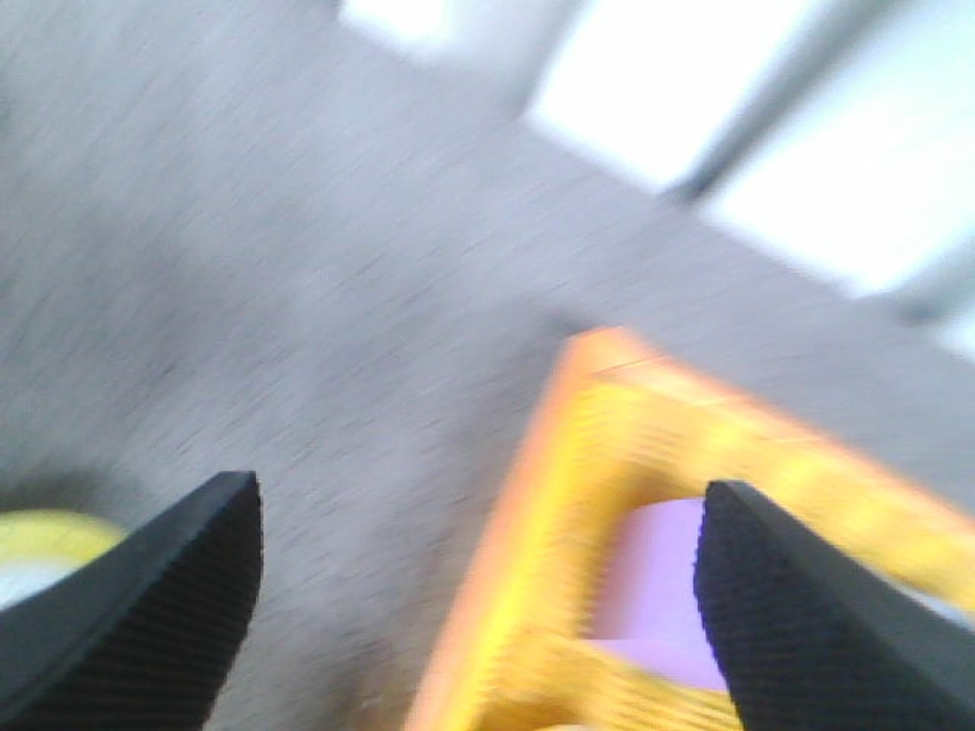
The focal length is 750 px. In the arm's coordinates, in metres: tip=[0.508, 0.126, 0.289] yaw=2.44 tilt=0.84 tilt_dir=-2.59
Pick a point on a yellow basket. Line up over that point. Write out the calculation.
Yellow basket: at (634, 430)
Where the gripper would land: (325, 645)
Gap right in the image ≈ 0.131 m
Gap up in the image ≈ 0.090 m
Image right, in the arm's axes = (cos(yaw), sin(yaw)) = (cos(2.44), sin(2.44)) = (-0.764, 0.645)
Image up, in the arm's axes = (-sin(yaw), cos(yaw)) = (-0.645, -0.764)
Move = gap right × image right + gap up × image up = 0.131 × (-0.764, 0.645) + 0.090 × (-0.645, -0.764) = (-0.158, 0.016) m
Goal = tip + move = (0.508, 0.126) + (-0.158, 0.016) = (0.350, 0.142) m
Distance to move = √((-0.158)² + 0.016²) = 0.159 m
Lined up before moving (within 0.02 m)? 0.159 ≥ 0.02, so no
